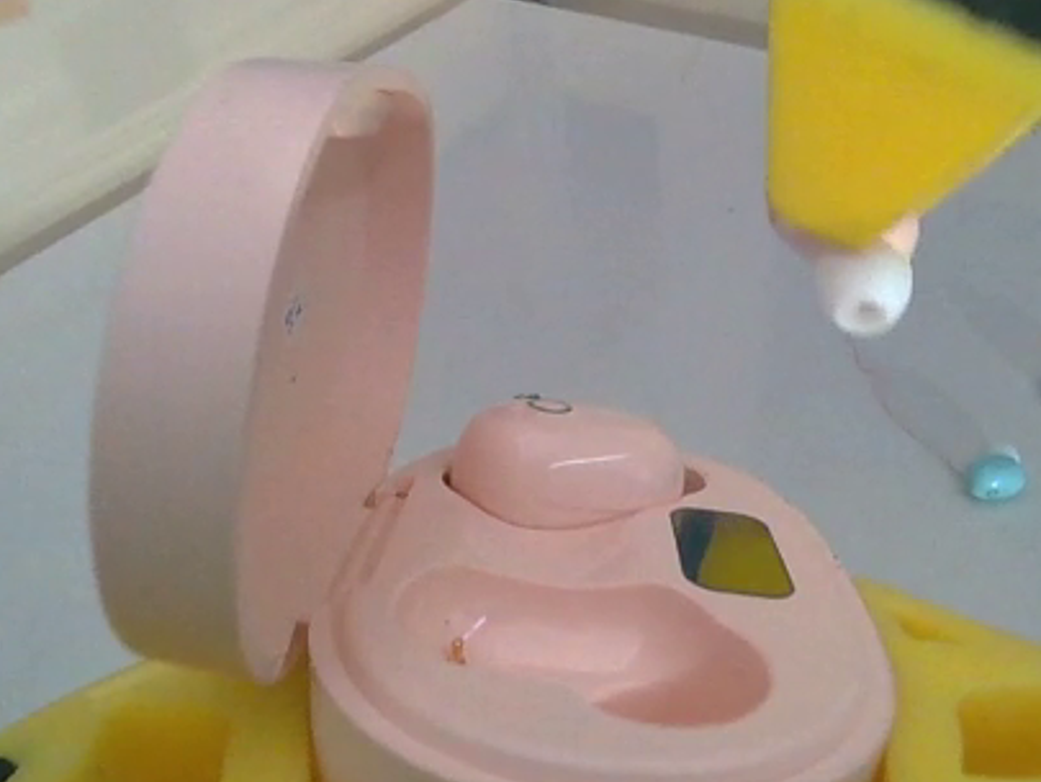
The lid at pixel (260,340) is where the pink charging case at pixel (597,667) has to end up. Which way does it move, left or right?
Left
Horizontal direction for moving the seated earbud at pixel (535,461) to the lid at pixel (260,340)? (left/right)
Left
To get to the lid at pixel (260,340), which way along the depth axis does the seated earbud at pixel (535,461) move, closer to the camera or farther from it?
Closer
